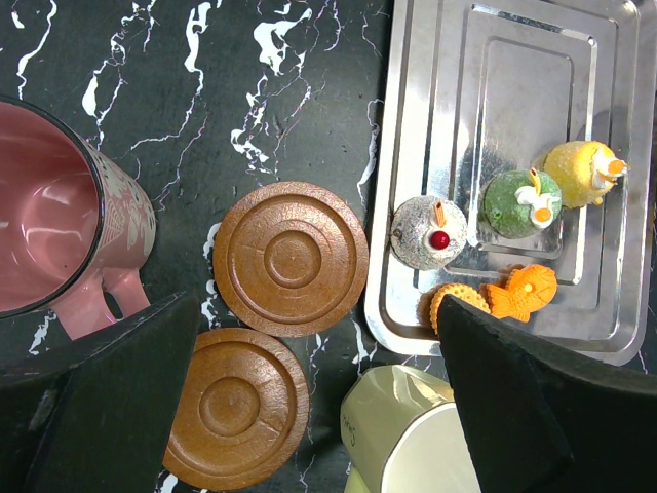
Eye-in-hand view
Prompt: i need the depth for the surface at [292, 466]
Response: 28.8cm

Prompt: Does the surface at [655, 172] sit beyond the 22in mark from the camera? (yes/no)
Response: no

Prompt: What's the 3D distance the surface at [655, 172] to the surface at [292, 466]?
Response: 40.3cm

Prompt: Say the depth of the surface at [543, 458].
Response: 7.9cm

